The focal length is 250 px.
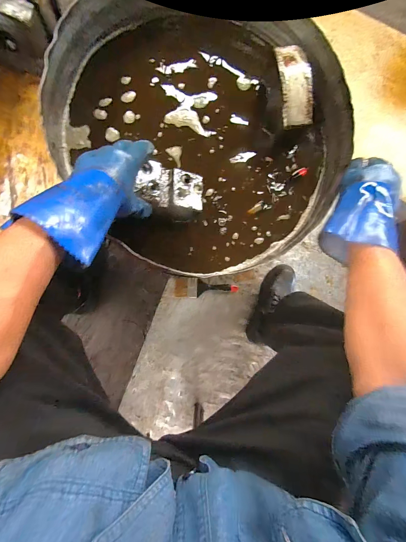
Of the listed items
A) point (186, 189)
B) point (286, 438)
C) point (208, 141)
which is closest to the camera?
point (286, 438)

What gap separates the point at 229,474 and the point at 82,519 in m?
0.15

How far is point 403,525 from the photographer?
18.5 centimetres

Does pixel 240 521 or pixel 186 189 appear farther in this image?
pixel 186 189

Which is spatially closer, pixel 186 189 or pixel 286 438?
pixel 286 438

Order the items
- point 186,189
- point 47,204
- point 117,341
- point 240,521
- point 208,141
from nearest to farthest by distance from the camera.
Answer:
point 240,521, point 47,204, point 186,189, point 208,141, point 117,341

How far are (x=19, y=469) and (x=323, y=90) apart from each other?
78.5cm

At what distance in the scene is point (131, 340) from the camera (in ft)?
2.61

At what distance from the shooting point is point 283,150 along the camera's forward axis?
58.0cm

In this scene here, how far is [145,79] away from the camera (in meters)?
0.54

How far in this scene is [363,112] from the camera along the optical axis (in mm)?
1059

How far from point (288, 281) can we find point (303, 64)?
0.55 metres

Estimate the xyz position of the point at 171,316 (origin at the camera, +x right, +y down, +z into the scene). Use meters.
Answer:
(-0.099, 0.142, 0.798)

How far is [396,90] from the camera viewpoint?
103.9 centimetres

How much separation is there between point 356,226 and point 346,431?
0.846ft

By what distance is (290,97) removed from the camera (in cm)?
48.9

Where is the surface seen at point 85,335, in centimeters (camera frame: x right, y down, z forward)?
(-35.8, 19.5, 77.0)

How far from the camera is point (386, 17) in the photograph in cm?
122.8

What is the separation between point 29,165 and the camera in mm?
800

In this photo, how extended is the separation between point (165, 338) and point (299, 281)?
0.49m

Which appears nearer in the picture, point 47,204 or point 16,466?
point 16,466

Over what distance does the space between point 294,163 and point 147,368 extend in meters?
0.70

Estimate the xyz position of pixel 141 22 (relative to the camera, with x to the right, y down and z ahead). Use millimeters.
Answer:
(-128, -516, 529)
